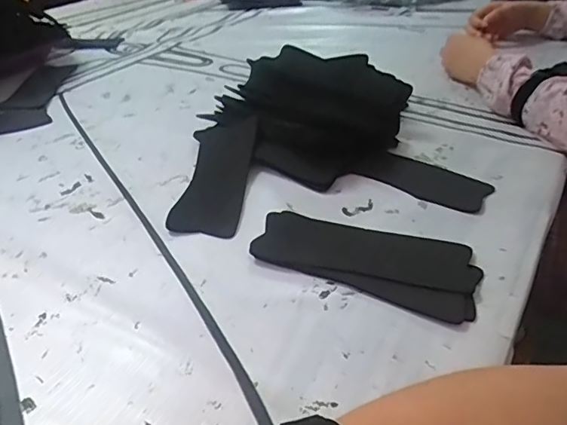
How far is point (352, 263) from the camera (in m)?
0.44
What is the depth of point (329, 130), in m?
0.57
